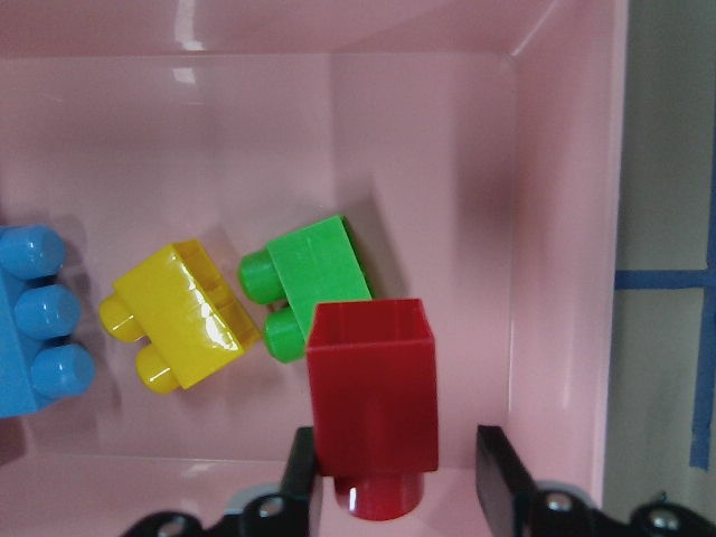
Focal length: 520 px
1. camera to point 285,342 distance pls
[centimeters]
25.0 cm.
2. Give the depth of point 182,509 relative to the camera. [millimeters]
257 mm from the camera.
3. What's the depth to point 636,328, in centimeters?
I'd estimate 27.5 cm.
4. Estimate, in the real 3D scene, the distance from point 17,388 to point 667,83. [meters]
It comes to 0.361 m.
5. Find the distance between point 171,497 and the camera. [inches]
Close to 10.4 in.
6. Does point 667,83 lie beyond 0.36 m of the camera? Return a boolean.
False
